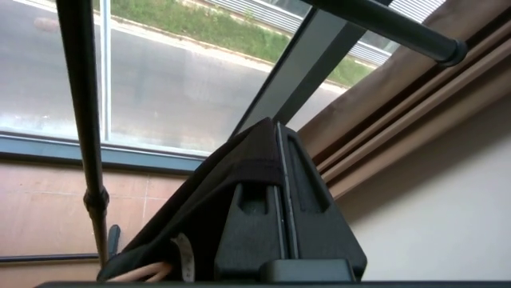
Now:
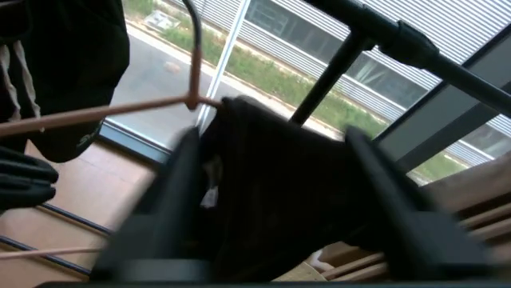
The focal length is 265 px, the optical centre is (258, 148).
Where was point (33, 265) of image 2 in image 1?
out of view
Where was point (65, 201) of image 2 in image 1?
out of view
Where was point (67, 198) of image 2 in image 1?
out of view
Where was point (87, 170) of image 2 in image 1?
out of view
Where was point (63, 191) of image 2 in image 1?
out of view
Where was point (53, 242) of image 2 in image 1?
out of view
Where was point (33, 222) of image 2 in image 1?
out of view
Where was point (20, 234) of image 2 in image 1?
out of view
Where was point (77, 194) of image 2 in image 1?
out of view
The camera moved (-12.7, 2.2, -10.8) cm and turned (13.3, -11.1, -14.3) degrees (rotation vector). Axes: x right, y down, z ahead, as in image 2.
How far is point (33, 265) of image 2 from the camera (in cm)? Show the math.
Match in image 1: out of view, so can't triangulate
Estimated depth ≈ 88.8 cm
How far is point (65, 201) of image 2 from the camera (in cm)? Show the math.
Match in image 1: out of view, so can't triangulate
Estimated depth ≈ 103.2 cm
